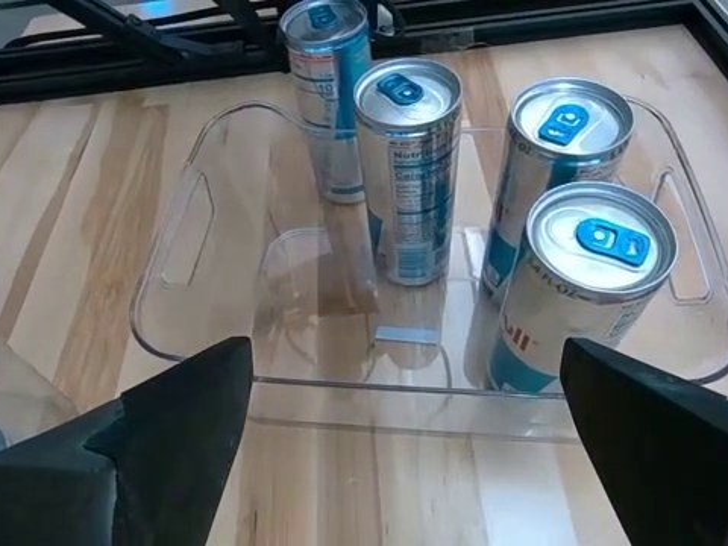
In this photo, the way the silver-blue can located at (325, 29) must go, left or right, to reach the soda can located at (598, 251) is right.
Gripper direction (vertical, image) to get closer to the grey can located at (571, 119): up.
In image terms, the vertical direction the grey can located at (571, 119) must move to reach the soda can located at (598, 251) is down.
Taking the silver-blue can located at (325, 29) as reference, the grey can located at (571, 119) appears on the right side in the photo.
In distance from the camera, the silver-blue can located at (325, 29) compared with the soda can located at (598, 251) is farther.
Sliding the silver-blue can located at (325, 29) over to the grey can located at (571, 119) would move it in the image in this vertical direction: down.
